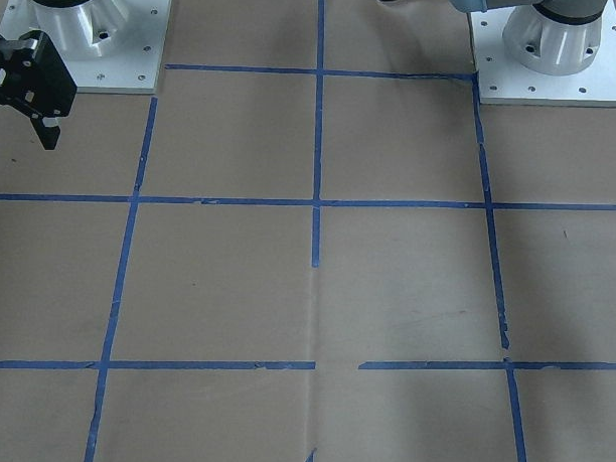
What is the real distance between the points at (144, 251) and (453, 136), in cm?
47.1
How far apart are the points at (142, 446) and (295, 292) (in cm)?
25.8
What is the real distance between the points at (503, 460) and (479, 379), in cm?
9.9
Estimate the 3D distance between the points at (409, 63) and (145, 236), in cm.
48.6
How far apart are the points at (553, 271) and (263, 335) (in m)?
0.39
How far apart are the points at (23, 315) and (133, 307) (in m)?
0.13
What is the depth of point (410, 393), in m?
0.84
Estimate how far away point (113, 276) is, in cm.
90.2
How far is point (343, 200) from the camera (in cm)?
97.3
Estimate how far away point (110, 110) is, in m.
1.04
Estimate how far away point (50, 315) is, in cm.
86.9
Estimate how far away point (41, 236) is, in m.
0.92
